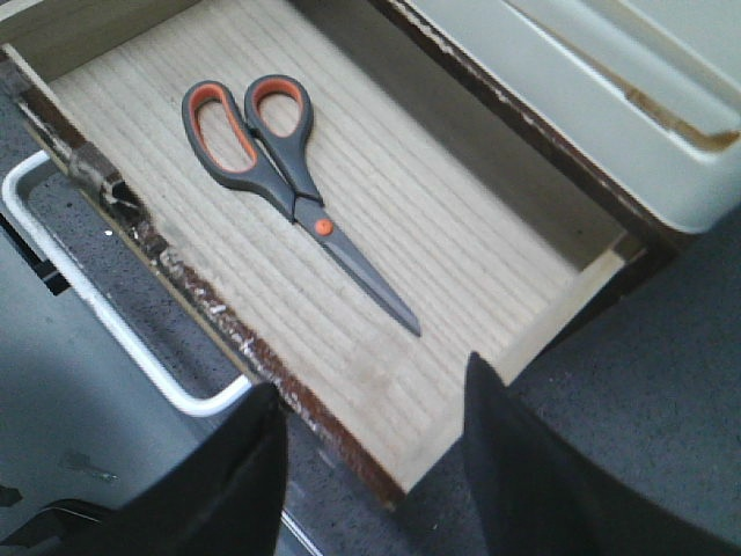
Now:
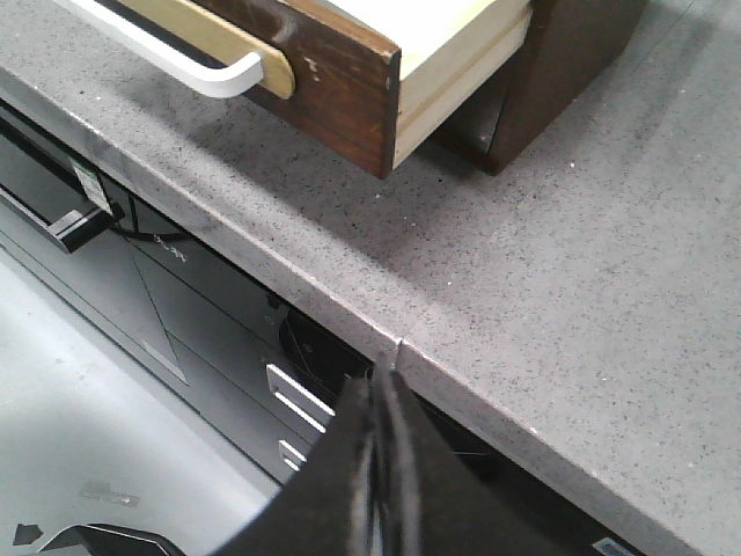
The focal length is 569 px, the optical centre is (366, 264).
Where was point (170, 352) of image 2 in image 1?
hidden
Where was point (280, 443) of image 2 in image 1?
hidden
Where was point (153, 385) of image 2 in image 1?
hidden
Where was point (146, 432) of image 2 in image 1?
[129, 408]
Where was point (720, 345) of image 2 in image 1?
out of view
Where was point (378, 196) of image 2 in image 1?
hidden
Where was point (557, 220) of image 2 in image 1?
hidden
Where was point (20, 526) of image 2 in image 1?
[2, 488]
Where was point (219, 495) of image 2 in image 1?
hidden
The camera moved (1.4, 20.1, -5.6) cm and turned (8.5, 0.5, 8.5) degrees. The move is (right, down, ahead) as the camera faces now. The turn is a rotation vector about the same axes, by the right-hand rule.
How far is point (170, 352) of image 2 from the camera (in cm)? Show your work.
In image 1: hidden, so can't triangulate
Depth by eye ≈ 96.3 cm
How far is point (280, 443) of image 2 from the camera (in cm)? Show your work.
In image 1: hidden, so can't triangulate
Depth by eye ≈ 85.7 cm
